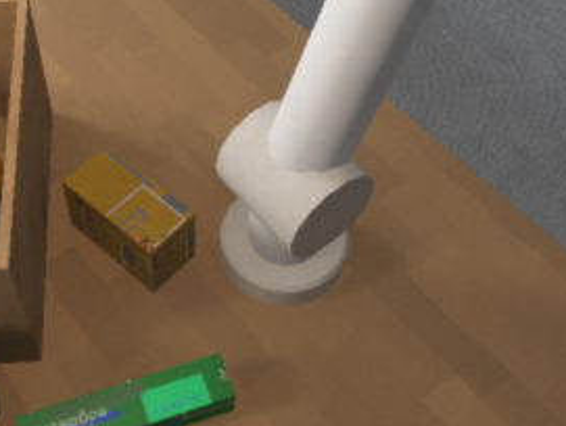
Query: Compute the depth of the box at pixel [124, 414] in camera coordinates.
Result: 69.4 cm
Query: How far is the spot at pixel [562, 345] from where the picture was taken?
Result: 81.0 cm
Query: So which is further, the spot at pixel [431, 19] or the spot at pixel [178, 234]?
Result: The spot at pixel [431, 19]
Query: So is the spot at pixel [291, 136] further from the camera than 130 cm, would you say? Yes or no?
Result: No
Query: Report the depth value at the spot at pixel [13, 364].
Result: 74.5 cm
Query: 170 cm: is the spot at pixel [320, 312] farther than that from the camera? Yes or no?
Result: No
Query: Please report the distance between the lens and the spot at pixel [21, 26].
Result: 74.8 cm
